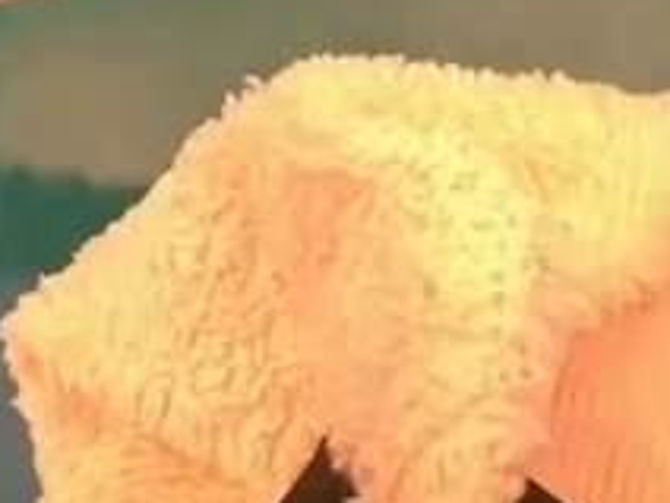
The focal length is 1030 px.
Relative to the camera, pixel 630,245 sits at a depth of eleven centimetres.
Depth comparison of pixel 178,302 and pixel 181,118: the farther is pixel 181,118.
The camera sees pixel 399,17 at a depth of nineteen centimetres.
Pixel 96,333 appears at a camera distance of twelve centimetres.
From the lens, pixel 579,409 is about eleven centimetres away.
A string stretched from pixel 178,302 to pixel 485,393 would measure four centimetres.
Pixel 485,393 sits eight centimetres from the camera.
